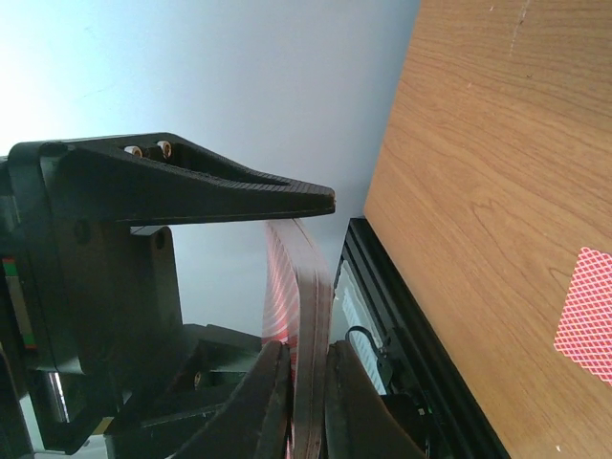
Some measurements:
Prompt: Tell me: the surface at (x=497, y=44) or the surface at (x=378, y=85), which is nearer the camera?
Response: The surface at (x=497, y=44)

Prompt: what depth is the surface at (x=400, y=399) at
Report lengths in centimeters. No need to be exact.
Response: 35 centimeters

Prompt: The surface at (x=169, y=315) and the surface at (x=281, y=155): how much farther off is the second one? Report lengths in centimeters. No need to be exact.
Response: 35 centimeters

Prompt: Which is the more faraway one, the surface at (x=221, y=349) or the surface at (x=442, y=281)?
Response: The surface at (x=442, y=281)

